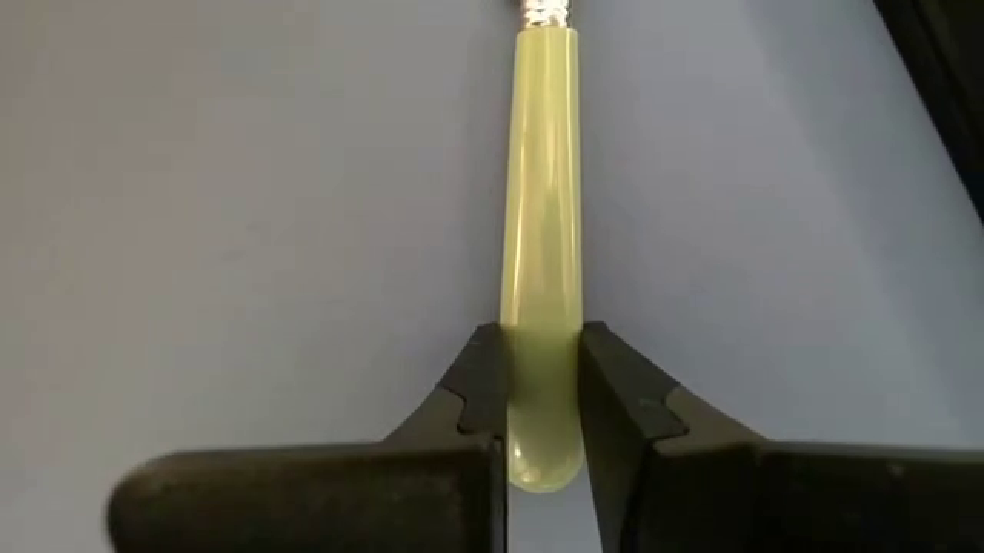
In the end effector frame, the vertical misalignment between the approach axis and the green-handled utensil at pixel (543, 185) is 3.8 cm up.
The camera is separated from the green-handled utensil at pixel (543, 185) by 9.6 cm.
